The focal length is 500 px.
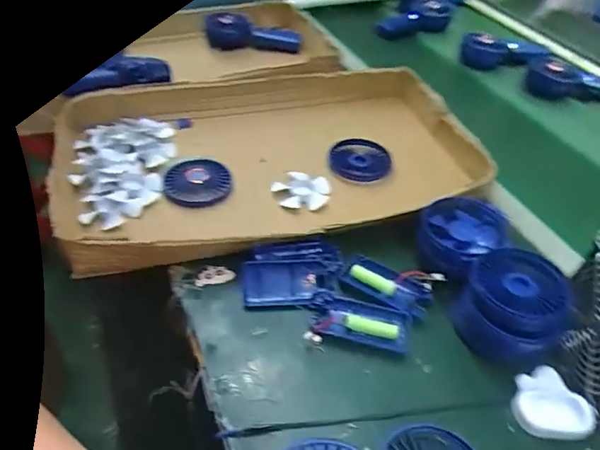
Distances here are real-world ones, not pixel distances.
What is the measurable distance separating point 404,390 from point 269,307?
150 mm

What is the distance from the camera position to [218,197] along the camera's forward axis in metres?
0.61

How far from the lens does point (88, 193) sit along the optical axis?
0.59 meters

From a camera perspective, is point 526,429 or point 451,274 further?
point 451,274

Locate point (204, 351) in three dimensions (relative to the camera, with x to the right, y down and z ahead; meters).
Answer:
(-0.089, 0.117, 0.462)

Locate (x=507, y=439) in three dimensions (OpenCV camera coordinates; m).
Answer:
(0.175, 0.181, 0.420)

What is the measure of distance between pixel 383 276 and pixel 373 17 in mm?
737

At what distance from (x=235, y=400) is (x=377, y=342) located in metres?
0.14

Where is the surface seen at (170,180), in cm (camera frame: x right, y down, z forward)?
(-16.0, -5.6, 61.4)

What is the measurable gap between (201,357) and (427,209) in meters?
0.29

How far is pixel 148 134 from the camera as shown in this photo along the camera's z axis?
26.18 inches

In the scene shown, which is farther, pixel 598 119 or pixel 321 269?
pixel 598 119

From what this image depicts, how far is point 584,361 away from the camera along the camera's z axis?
438 mm

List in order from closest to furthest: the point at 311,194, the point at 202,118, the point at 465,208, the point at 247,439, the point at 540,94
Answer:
the point at 247,439
the point at 465,208
the point at 311,194
the point at 202,118
the point at 540,94

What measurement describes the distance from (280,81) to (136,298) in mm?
705

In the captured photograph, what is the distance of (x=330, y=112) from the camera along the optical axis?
78.3 centimetres

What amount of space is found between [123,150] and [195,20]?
37.2cm

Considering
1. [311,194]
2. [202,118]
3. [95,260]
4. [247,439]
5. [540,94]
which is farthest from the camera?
[540,94]

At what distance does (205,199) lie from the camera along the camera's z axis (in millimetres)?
610

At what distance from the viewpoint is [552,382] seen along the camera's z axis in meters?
0.44

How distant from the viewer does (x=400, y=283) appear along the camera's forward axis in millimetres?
515

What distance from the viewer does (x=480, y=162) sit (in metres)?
0.64
